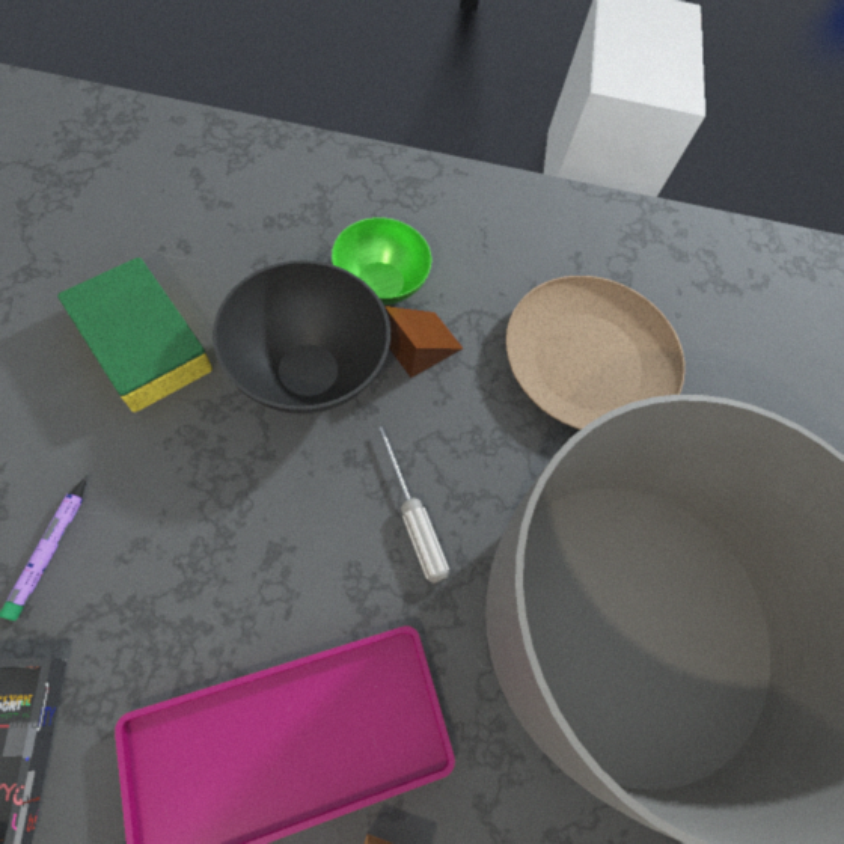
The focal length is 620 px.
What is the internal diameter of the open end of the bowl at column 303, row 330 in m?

0.13

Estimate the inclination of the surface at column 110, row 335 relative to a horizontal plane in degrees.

0

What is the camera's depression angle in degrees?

65

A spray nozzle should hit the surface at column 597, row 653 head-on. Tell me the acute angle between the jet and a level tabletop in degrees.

90

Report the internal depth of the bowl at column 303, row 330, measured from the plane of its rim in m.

0.06

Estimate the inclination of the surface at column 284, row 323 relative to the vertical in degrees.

41

